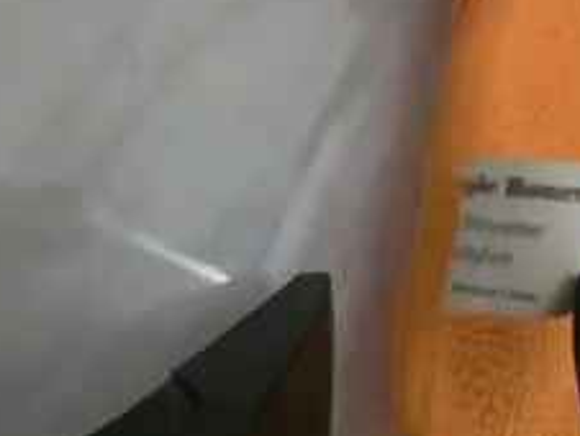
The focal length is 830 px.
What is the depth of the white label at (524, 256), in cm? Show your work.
Real size ≈ 2.2 cm
Endpoints: (516, 315), (538, 160)
Apparent size = sqrt((538 - 516)^2 + (315 - 160)^2) = 157 px
Distance from the camera = focal length * real size / apparent size = 830 * 2.2 / 157 = 11.6 cm
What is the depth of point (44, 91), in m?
0.113
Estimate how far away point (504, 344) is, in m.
0.126
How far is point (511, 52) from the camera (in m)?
0.135
